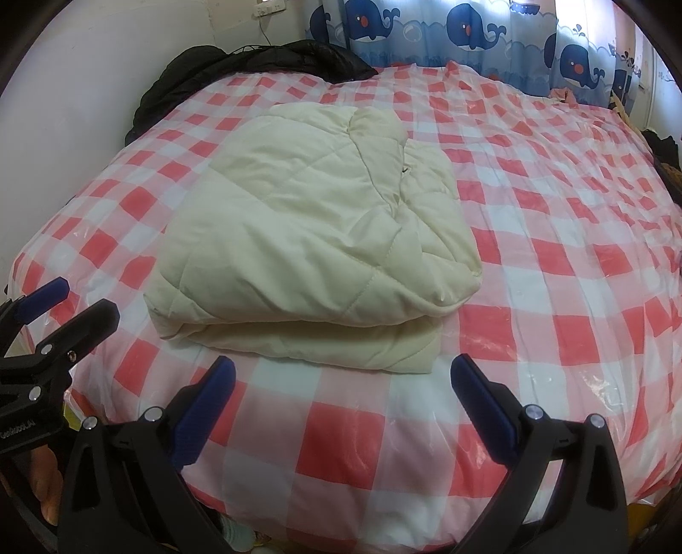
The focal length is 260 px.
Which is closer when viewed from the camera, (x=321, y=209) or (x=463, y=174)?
(x=321, y=209)

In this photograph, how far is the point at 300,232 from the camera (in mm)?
147

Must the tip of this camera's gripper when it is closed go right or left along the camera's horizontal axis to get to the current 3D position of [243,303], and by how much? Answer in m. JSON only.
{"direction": "left", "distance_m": 0.059}

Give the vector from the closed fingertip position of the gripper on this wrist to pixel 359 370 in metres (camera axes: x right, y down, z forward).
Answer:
(0.013, 0.028, 0.061)

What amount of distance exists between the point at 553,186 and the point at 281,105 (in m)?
0.42

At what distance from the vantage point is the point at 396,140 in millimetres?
207

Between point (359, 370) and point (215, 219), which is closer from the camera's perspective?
point (215, 219)

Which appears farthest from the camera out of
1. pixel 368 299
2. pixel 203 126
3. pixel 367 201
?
pixel 203 126

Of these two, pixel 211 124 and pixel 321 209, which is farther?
pixel 211 124

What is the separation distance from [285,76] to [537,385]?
907 mm

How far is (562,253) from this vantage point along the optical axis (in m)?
0.23

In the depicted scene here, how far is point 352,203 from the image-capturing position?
169 millimetres

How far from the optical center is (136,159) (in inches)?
14.15

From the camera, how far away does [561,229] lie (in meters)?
0.25

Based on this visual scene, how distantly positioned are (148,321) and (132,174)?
1.036ft

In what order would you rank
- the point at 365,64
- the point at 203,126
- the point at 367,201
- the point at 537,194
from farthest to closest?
the point at 365,64, the point at 203,126, the point at 537,194, the point at 367,201

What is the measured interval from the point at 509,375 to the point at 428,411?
0.08 metres

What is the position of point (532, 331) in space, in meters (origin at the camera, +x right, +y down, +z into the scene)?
(0.175, 0.042, 0.189)

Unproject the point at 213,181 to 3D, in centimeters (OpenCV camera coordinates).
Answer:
(-10.8, -8.8, 19.1)

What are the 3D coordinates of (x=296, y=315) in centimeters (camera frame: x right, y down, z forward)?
(-2.5, 1.7, 14.5)

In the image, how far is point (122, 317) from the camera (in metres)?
0.24

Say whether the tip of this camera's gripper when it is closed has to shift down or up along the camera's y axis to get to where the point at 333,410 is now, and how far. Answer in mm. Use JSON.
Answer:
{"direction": "down", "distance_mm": 54}

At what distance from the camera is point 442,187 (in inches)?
9.17

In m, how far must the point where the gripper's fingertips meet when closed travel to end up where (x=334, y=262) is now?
0.05

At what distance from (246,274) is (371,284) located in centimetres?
6.9

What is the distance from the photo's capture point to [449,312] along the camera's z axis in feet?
0.50

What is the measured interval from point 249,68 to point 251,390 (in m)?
0.87
